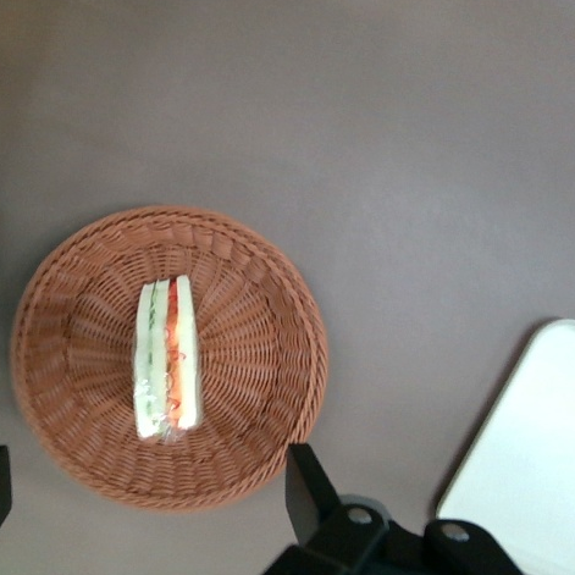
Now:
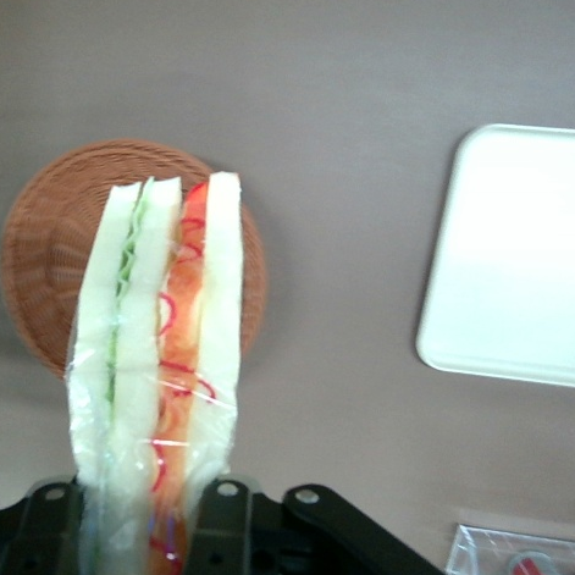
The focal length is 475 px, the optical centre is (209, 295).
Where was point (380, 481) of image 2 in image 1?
out of view
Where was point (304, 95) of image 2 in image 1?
[407, 230]
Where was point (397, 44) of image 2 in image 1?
[509, 214]
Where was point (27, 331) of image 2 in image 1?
[24, 385]
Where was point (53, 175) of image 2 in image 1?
[124, 223]
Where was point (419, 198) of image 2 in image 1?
[483, 366]
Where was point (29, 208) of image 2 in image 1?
[82, 249]
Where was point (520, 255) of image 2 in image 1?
[560, 451]
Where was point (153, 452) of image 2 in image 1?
out of view
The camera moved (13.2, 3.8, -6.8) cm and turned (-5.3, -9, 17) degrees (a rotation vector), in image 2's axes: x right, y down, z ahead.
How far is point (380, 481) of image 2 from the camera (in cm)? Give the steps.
In image 1: out of view, so can't triangulate
Estimated depth ~ 59.6 cm
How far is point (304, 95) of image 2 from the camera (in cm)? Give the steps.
In image 1: (407, 230)
Lens distortion: small
With the camera's turn undone = (407, 230) rotated by (5.3, 9, -17) degrees = (468, 105)
Parallax in x = 468 - 304 = 164 px
Pixels from centre = 468 - 209 = 259 px
Depth = (focal length * move right - pixels from centre * move ahead) / parallax = (475 * 13.2 - 259 * (-6.8)) / 164 = (6270 - (-1761.2)) / 164 = 8031.2 / 164 = 49.0 cm
